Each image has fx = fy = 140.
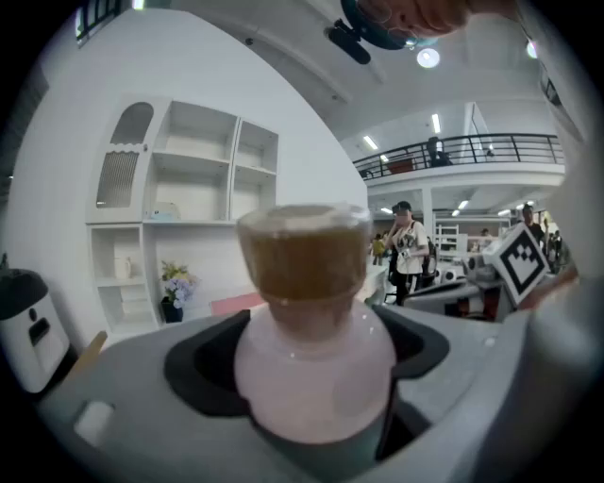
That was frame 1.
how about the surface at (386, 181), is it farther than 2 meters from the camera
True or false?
True.
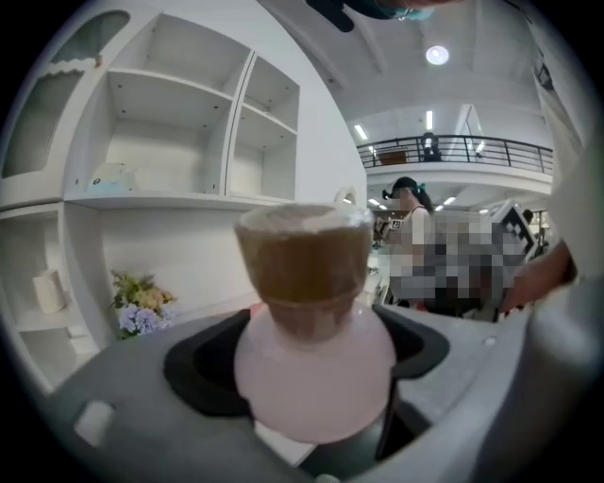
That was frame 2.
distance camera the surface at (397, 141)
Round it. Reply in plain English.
I'd say 3.1 meters.
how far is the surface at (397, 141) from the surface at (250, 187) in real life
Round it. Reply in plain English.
approx 4.5 meters
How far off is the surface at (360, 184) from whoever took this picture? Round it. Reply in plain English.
Approximately 2.0 meters.
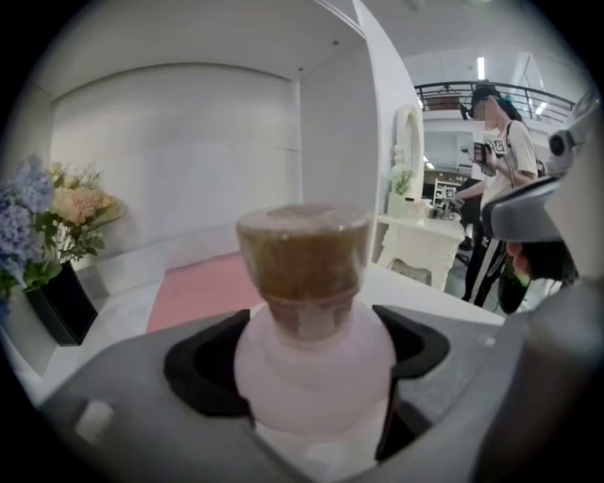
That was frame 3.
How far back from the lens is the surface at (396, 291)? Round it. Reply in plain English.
Close to 0.2 meters.
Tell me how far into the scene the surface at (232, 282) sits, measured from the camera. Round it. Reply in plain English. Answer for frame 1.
It's about 0.9 meters away.
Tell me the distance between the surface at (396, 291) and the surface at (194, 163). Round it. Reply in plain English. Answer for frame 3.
Around 0.5 meters, point to point.
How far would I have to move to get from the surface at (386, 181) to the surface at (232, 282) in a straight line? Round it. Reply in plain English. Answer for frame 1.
The distance is about 4.4 meters.
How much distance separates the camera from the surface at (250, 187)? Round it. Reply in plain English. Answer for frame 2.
It's about 0.6 meters away.
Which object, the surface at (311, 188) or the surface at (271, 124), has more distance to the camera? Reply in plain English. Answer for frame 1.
I think the surface at (311, 188).
